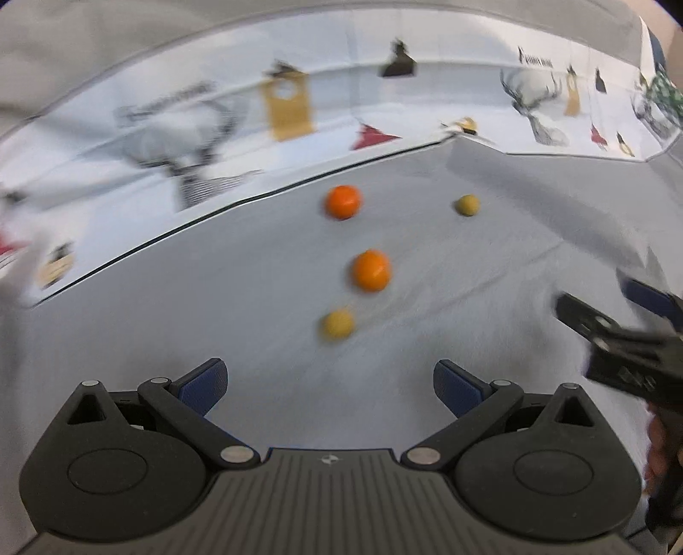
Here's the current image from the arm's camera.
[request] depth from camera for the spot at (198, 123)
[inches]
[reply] About 14.0 inches.
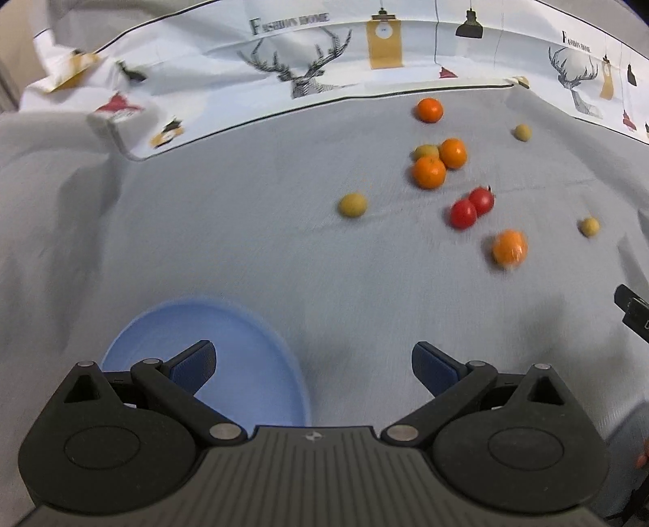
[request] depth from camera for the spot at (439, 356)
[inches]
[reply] About 4.5 inches.
